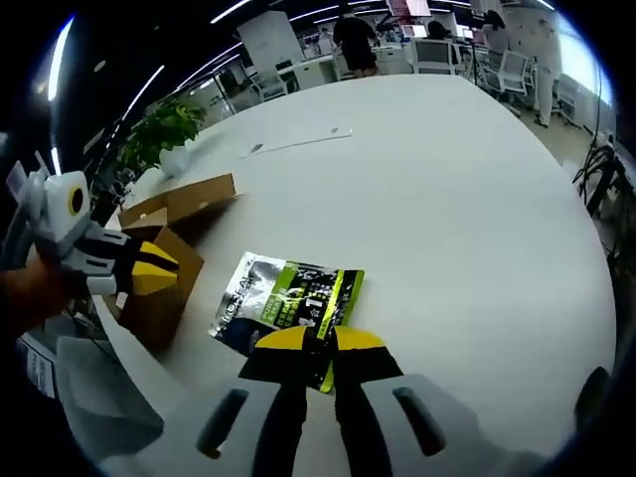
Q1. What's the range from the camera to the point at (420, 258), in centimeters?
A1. It's 19.0 cm away.

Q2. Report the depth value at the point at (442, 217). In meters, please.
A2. Around 0.209 m.

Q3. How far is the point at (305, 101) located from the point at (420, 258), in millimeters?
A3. 712 mm

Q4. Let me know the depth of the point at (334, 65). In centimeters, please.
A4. Maybe 225.5 cm.

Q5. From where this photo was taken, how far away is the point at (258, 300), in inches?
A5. Its depth is about 8.5 in.

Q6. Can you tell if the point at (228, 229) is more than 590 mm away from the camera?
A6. no

